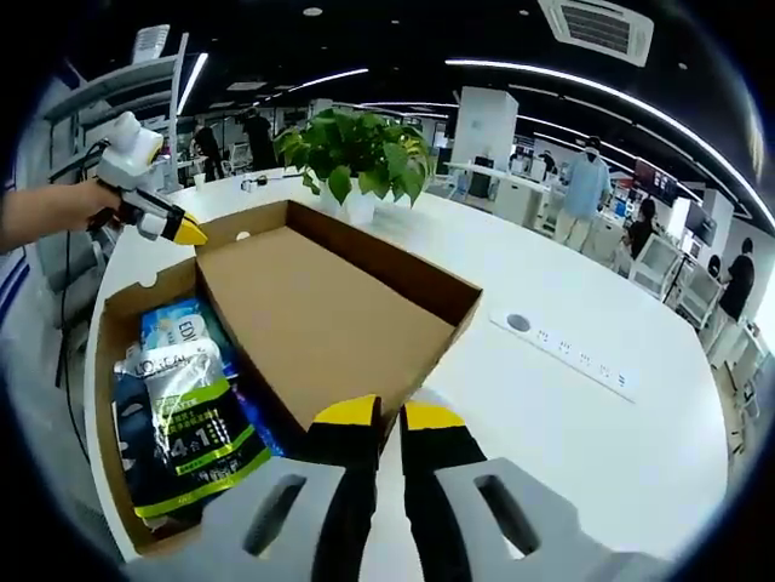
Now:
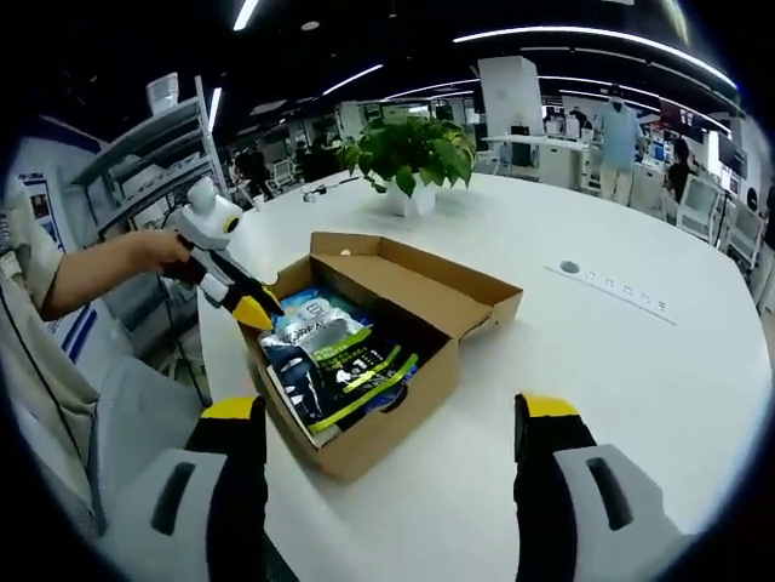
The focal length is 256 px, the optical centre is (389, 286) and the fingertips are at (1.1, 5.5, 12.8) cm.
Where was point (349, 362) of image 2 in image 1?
[191, 430]
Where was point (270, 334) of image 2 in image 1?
[132, 354]
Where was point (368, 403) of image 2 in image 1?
[200, 502]
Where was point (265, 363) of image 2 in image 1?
[111, 396]
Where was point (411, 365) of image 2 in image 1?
[259, 465]
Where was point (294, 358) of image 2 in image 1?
[136, 402]
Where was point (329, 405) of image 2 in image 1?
[157, 488]
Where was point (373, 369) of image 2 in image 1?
[215, 450]
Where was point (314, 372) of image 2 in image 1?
[149, 432]
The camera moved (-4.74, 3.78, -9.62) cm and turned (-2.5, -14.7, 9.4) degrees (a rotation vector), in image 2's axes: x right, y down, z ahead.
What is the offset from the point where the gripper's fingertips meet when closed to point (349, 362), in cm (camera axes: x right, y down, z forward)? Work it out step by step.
In image 1: (191, 430)
Lens distortion: too large to triangulate
Depth by eye ≈ 24.9 cm
Right of the camera ≈ -4.0 cm
Down from the camera ≈ 7.7 cm
Offset = (right, down, depth) - fingertips = (-4.0, 7.7, 24.9) - (1.1, 5.5, 12.8) = (-5.1, 2.2, 12.1) cm
Would the fingertips close on that exact spot? no
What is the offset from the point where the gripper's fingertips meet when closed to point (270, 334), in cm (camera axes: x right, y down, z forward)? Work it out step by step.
In image 1: (132, 354)
Lens distortion: too large to triangulate
Depth by eye ≈ 30.2 cm
Right of the camera ≈ -15.3 cm
Down from the camera ≈ 6.1 cm
Offset = (right, down, depth) - fingertips = (-15.3, 6.1, 30.2) - (1.1, 5.5, 12.8) = (-16.4, 0.6, 17.4) cm
Would the fingertips close on that exact spot? no
